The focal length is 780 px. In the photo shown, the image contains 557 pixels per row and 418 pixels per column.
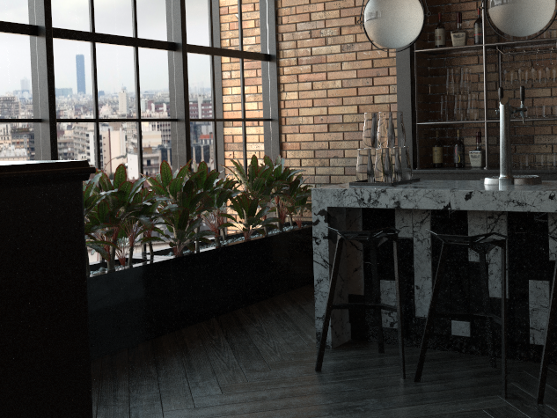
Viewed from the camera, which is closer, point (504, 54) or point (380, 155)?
point (380, 155)

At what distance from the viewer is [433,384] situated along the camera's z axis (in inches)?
147

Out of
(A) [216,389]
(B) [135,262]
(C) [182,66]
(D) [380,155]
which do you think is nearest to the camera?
(A) [216,389]

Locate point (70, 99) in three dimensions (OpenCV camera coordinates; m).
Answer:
(-1.30, -0.69, 4.94)

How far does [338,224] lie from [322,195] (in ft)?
0.69

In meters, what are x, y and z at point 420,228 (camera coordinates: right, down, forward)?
(0.77, 0.11, 4.24)

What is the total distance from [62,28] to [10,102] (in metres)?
0.61

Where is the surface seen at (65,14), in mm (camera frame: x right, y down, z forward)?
(-1327, -1214, 4874)

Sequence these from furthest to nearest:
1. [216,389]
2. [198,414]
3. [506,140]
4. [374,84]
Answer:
1. [374,84]
2. [506,140]
3. [216,389]
4. [198,414]

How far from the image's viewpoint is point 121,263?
193 inches

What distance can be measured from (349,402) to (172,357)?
1.24 meters

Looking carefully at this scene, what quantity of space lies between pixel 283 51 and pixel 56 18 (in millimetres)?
2326

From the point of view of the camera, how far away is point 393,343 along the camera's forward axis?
14.5 feet

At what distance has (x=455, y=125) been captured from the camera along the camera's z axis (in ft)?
20.6

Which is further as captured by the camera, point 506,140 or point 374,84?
point 374,84

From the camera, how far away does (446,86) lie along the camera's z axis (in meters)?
6.02

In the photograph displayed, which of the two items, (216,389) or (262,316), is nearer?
(216,389)

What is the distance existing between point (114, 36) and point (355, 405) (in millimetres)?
3005

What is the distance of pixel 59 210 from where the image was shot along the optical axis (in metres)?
2.12

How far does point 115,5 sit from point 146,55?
0.42 m

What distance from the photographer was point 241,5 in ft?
20.9

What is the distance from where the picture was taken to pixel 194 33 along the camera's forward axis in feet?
19.4

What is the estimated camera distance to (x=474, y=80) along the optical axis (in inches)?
239
